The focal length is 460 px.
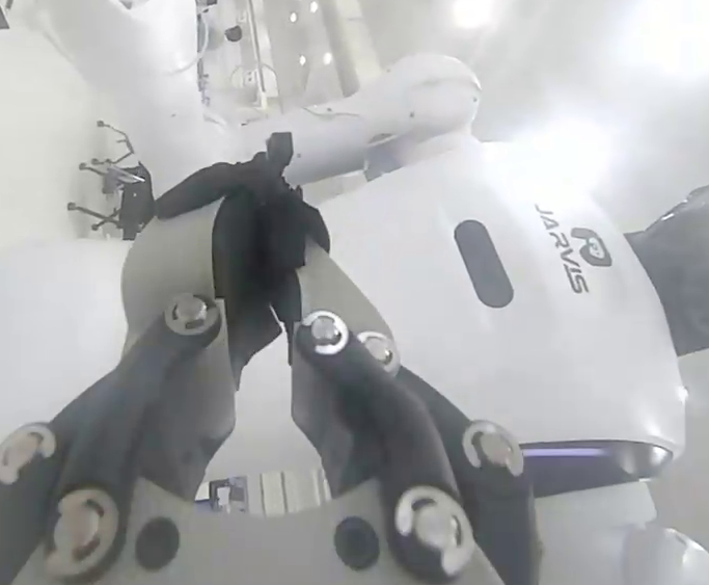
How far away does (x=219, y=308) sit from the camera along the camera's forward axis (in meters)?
0.093

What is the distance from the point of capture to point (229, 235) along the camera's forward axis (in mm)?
113

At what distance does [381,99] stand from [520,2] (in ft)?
15.194

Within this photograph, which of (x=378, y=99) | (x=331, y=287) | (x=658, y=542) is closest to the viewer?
(x=331, y=287)

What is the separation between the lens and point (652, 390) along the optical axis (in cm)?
39.6

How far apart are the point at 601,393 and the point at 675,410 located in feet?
0.345

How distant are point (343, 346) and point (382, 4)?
6156 millimetres

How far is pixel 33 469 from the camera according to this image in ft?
0.220

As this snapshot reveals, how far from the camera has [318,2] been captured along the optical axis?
17.098 feet

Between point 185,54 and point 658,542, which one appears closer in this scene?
point 185,54

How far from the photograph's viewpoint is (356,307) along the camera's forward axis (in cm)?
10.4

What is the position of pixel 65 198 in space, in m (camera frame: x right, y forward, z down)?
(-1.867, 2.641, -0.598)

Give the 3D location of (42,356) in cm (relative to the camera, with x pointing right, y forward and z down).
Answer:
(-23.6, 32.3, 4.8)

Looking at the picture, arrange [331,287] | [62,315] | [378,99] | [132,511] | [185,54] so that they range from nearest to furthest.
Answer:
[132,511] < [331,287] < [185,54] < [62,315] < [378,99]

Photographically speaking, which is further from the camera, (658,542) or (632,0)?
(632,0)

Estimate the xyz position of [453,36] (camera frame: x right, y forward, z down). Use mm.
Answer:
(1025, 4783, -2740)

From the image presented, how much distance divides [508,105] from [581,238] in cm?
473.4

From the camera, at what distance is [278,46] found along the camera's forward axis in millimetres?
5081

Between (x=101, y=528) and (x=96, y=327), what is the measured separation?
329 mm

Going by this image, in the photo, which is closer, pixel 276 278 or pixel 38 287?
pixel 276 278

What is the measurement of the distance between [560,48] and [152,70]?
4.627 metres

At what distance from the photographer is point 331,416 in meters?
0.088

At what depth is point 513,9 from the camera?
4.229m
